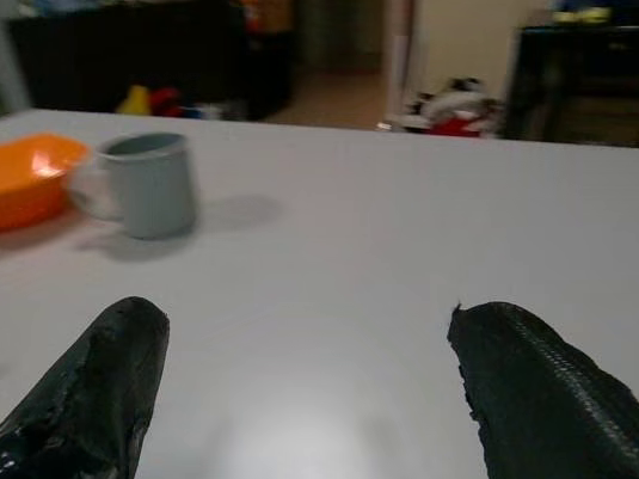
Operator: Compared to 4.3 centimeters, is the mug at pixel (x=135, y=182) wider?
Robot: yes
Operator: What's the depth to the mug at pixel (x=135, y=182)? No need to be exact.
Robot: approx. 0.41 meters
